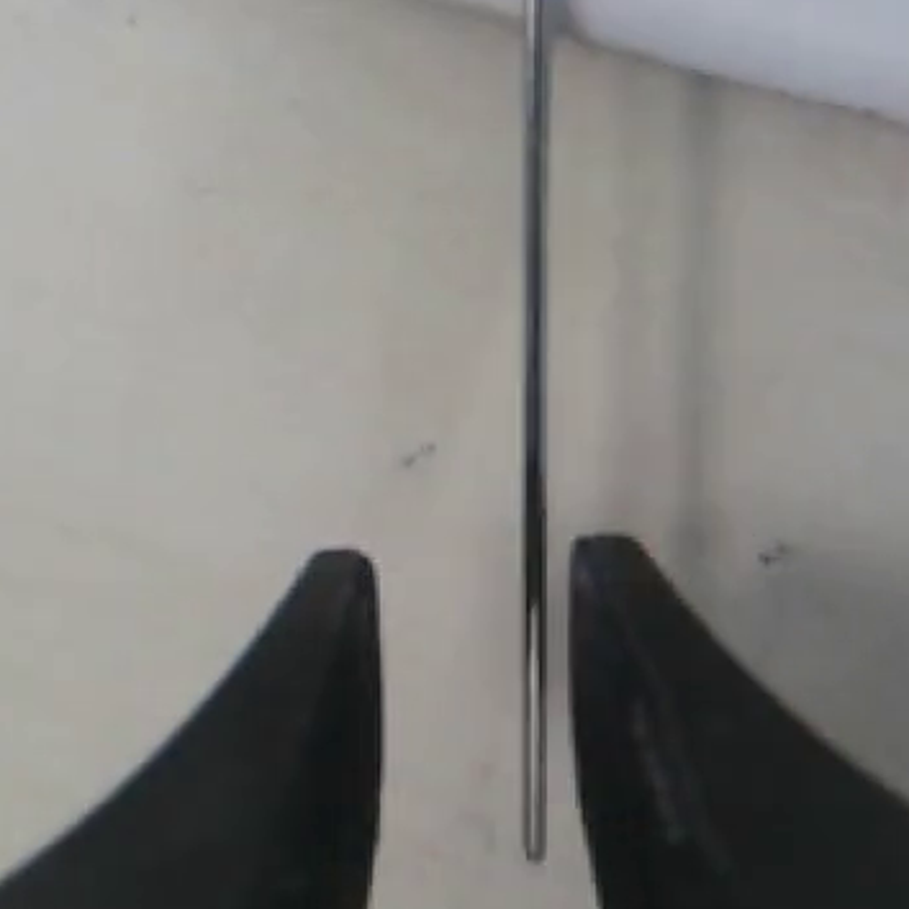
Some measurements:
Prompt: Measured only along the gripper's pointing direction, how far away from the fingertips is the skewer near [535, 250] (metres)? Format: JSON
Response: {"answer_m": 0.026}

